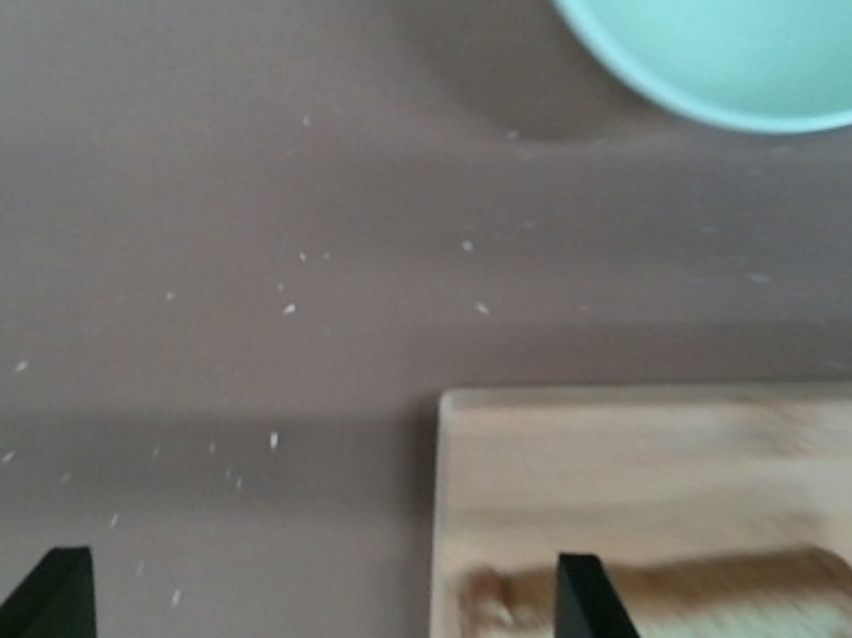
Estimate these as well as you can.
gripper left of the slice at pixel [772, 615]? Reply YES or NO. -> YES
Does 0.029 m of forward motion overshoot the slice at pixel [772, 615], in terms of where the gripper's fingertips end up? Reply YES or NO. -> NO
